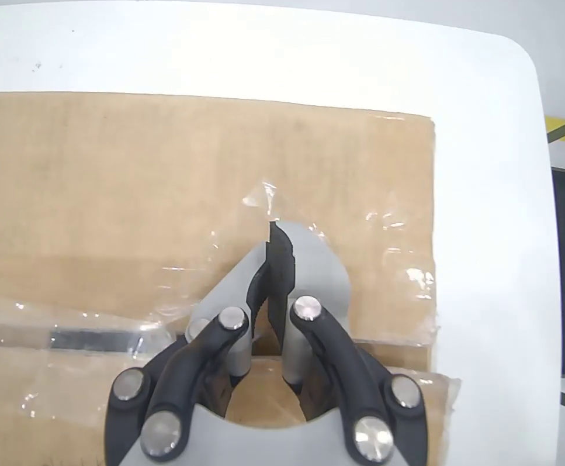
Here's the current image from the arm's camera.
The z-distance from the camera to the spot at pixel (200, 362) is 3 inches.
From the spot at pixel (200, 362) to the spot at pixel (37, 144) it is 5 inches.
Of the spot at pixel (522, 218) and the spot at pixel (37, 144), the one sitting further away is the spot at pixel (522, 218).
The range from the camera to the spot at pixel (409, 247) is 5 inches.
